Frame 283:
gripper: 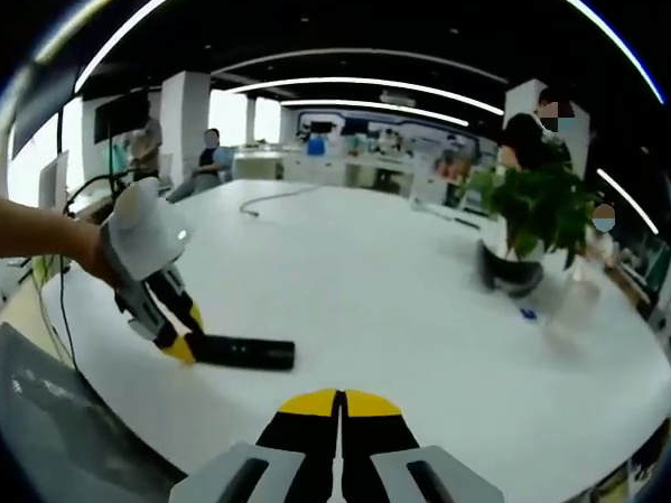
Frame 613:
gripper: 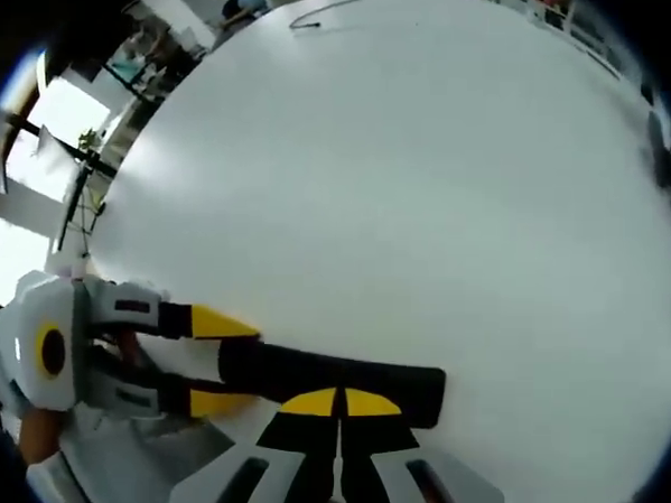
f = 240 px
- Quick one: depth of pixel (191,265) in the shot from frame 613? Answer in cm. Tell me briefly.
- About 19.7 cm.
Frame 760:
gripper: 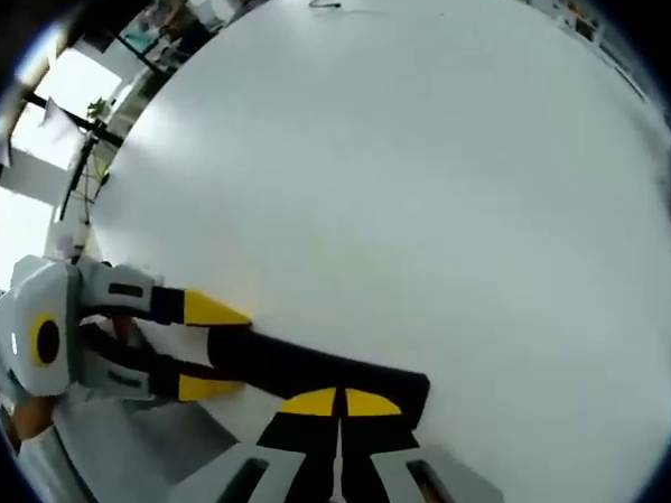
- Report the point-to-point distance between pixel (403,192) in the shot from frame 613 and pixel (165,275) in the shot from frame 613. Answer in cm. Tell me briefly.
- I'd say 24.5 cm.
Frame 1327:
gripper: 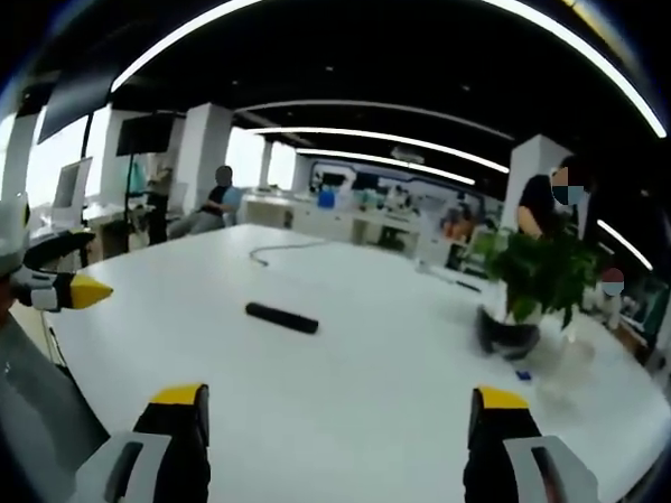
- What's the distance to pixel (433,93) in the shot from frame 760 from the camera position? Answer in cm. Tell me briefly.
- Depth: 16.2 cm.
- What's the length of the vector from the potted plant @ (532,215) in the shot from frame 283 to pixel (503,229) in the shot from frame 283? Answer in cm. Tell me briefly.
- ~10.5 cm
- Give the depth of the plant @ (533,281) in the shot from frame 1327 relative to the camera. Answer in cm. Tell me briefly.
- It's about 37.5 cm away.
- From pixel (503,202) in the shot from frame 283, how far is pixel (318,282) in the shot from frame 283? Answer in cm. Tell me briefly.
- Looks like 44.8 cm.
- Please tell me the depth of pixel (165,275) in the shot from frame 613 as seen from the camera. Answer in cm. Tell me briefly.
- 20.9 cm from the camera.
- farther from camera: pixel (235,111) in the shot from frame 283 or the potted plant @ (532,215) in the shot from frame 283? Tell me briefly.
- I'd go with pixel (235,111) in the shot from frame 283.
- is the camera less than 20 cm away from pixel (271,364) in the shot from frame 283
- no
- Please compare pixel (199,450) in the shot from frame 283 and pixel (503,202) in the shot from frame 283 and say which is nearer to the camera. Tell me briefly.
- Pixel (199,450) in the shot from frame 283 sits closer.
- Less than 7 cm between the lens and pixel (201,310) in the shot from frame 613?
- no
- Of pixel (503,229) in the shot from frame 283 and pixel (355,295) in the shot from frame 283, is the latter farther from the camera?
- no
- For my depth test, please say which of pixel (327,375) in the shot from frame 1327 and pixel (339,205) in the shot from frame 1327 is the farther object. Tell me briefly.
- I think pixel (339,205) in the shot from frame 1327.
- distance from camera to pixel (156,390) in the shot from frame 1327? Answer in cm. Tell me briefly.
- It's roughly 19.9 cm from the lens.
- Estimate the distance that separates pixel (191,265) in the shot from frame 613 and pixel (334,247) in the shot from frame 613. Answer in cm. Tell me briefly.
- Around 14.3 cm, point to point.
